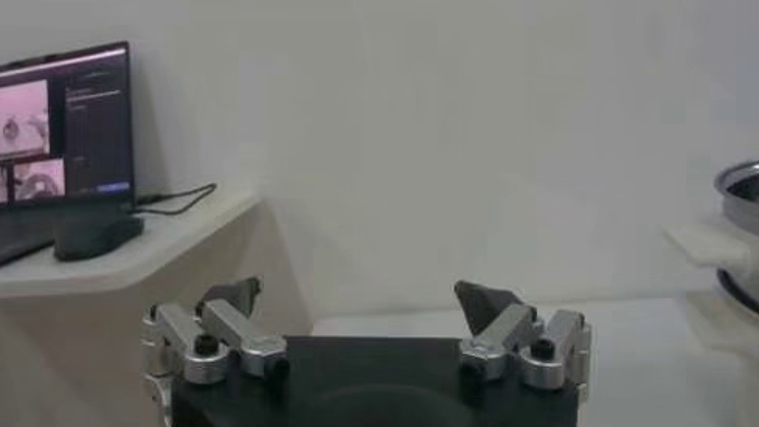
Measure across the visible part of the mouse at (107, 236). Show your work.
True size ≈ 8.6 cm
Edges: (55, 240), (140, 234)
Size in the image = √((140 - 55)² + (240 - 234)²) = 85 px
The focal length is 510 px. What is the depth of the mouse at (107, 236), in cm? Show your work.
Depth = focal length · true size / size in the image = 510 · 8.6 / 85 = 51.6 cm
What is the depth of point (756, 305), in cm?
34.5
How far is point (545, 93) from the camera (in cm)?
68.3
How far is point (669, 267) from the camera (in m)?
0.672
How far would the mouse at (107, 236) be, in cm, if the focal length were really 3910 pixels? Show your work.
Depth = focal length · true size / size in the image = 3910 · 8.6 / 85 = 395.6 cm
